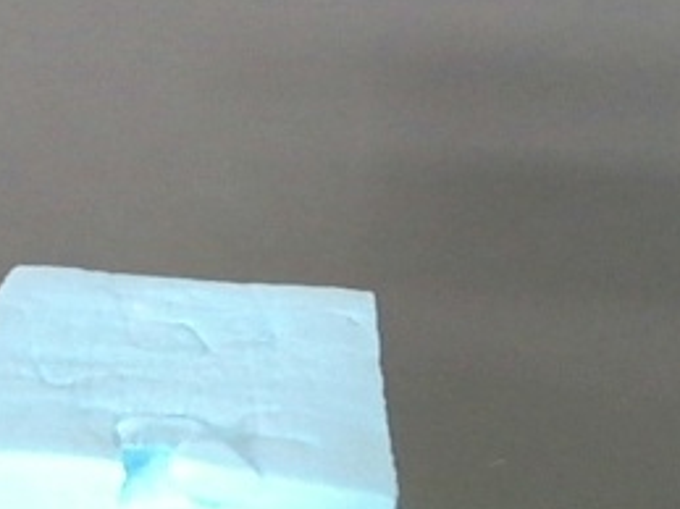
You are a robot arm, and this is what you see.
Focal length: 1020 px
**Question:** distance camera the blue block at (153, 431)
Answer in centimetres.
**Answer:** 11.5 centimetres.

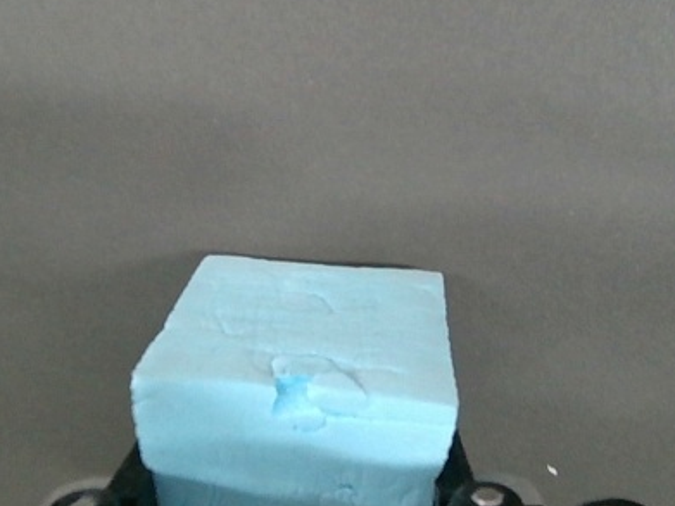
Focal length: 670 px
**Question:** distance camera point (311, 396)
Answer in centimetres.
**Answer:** 12.1 centimetres.

